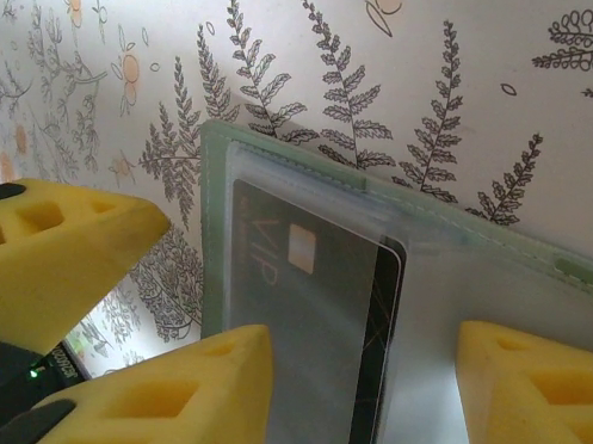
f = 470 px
Prompt: which way should the gripper go, right or left, to line up with the card holder at column 470, row 269?
Response: Right.

Prompt: The black credit card at column 309, row 279 stays put; if you carried the card holder at column 470, row 269 there, would you move it right or left across the image?
Response: Left.

Prompt: Which vertical direction in image space decreases the gripper's distance from the card holder at column 470, row 269?
Response: Up.

